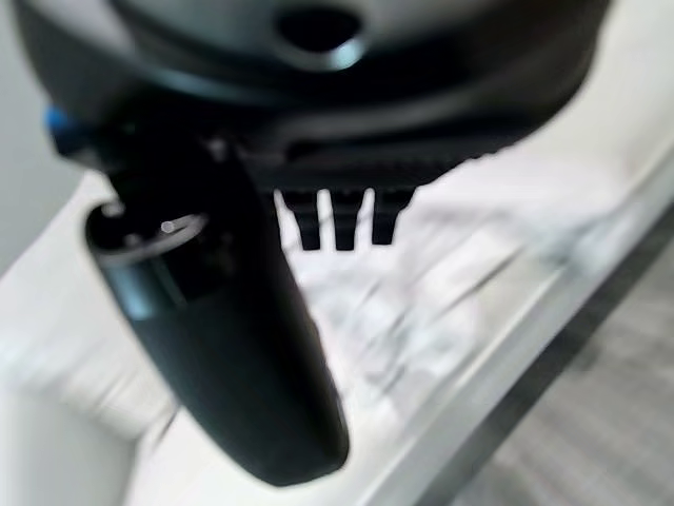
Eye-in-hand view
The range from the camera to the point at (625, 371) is 51.6 cm.
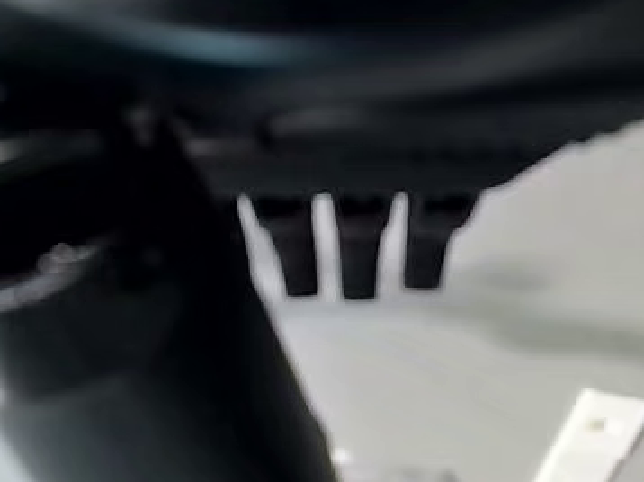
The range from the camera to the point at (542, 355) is 57.1 cm.
